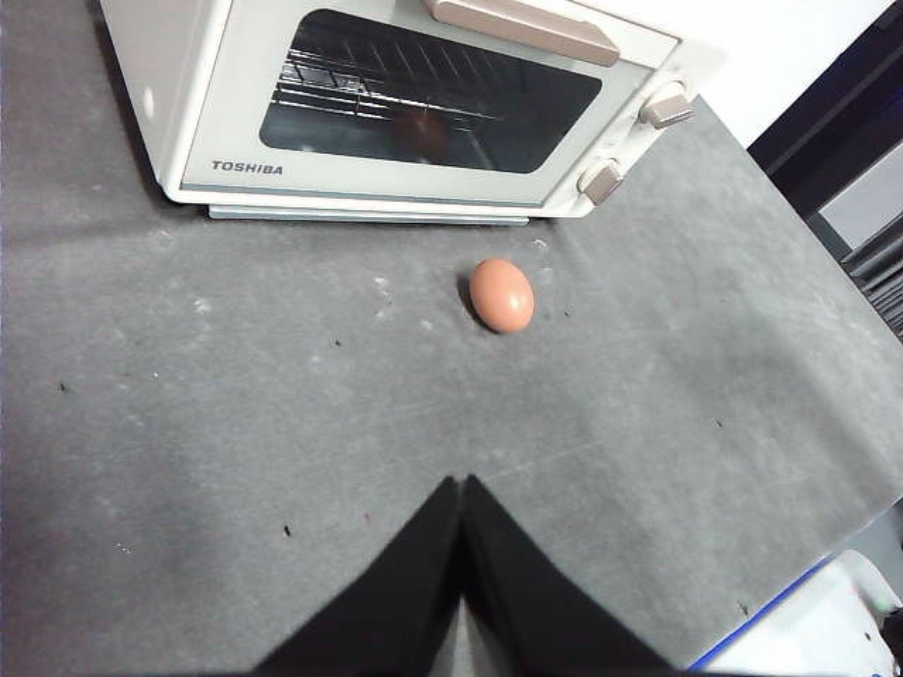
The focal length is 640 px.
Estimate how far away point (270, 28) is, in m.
0.30
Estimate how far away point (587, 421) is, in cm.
47.4
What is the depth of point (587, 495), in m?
0.43
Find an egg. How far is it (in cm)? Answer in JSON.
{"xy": [502, 295], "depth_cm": 45.9}
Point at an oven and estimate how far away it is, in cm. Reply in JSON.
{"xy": [409, 106], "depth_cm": 37.9}
